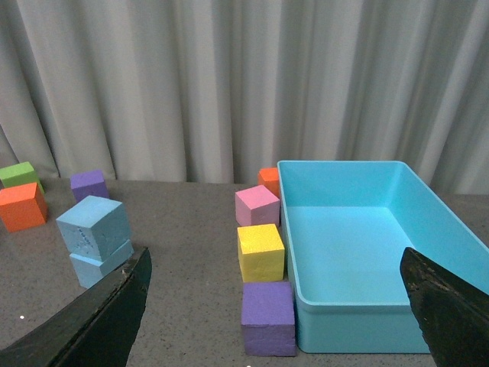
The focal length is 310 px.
Question: Is the gap between the fingertips and the yellow block at 260,246 smaller than 0.15 m? Write 1 for yes and 0 for no.
Answer: 0

Question: What move in the plane at right angles to the fingers makes the tool tip face the plain blue block at 90,271 head-on? [metres]
Answer: left: 0.222 m and down: 0.240 m

Question: In 3D, how far are the fingertips from the purple block at 267,313? [metres]
Answer: 0.268 m

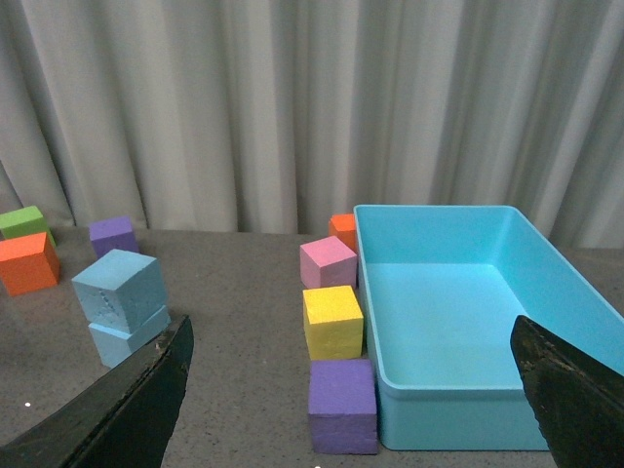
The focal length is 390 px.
Question: Is the gap between the fingertips and the purple block at 341,404 smaller than 0.6 m? Write 1 for yes and 0 for no.
Answer: 1

Question: What move in the plane at right angles to the fingers makes the tool tip face the plain blue block at 115,345 head-on? [metres]
Answer: left: 0.222 m and down: 0.240 m

Question: In 3D, how far are the fingertips from the yellow block at 332,314? [metres]
Answer: 0.335 m

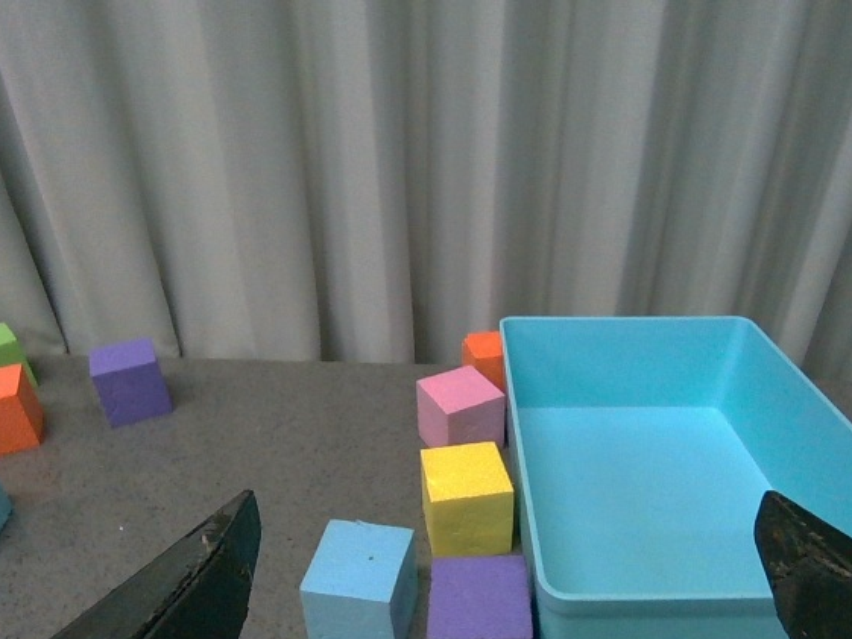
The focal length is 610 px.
Question: Is the gap between the fingertips and the yellow block at 467,486 smaller than 0.2 m? Write 1 for yes and 0 for no.
Answer: 0

Question: What move in the plane at right angles to the fingers makes the tool tip face the plain blue block at 359,591 head-on? [metres]
Answer: left: 0.061 m and down: 0.228 m

Question: In 3D, how far are the fingertips from the purple block at 480,618? [metres]
Answer: 0.272 m

